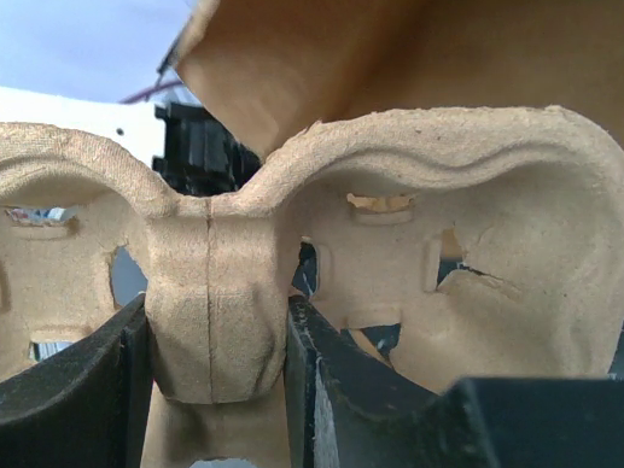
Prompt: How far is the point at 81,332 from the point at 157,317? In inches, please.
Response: 2.0 inches.

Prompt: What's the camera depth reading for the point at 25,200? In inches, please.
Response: 4.6 inches.

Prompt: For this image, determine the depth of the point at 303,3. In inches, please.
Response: 10.7 inches.

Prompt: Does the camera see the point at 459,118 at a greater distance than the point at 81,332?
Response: No.

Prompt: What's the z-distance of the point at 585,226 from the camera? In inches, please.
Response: 5.4 inches.

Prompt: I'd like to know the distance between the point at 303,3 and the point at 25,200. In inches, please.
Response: 7.9 inches.

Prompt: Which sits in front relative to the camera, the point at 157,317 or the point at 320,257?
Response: The point at 157,317.

